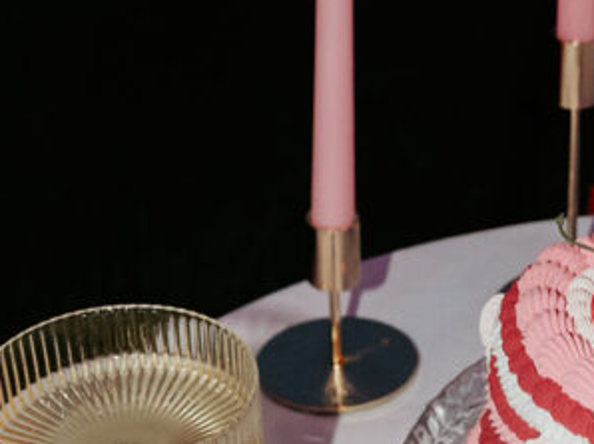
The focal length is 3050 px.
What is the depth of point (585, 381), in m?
1.183
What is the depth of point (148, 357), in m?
1.261
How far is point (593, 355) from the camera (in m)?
1.196
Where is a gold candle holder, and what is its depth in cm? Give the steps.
Location: (335, 343)
Opposite edges: (329, 411), (347, 227)
Span in the image = √((347 - 329)² + (411 - 227)²) = 185 px
Real span ≈ 8.4 cm
Distance from the camera = focal length · real span / span in the image = 3050 · 8.4 / 185 = 138.5 cm
